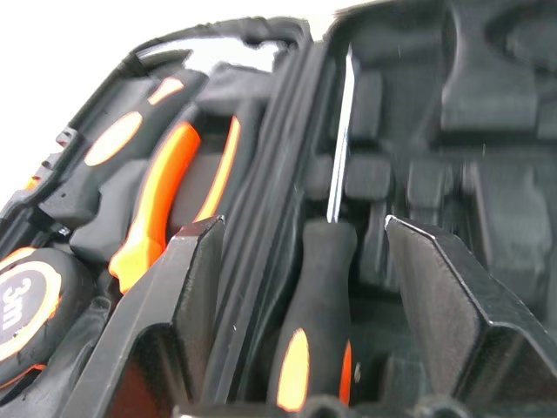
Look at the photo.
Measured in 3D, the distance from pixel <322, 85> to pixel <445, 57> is 0.060 metres.
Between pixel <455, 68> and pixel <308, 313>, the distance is 0.122 metres.
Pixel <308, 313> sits 0.106 metres from the camera.
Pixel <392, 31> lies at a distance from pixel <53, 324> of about 0.211 metres.
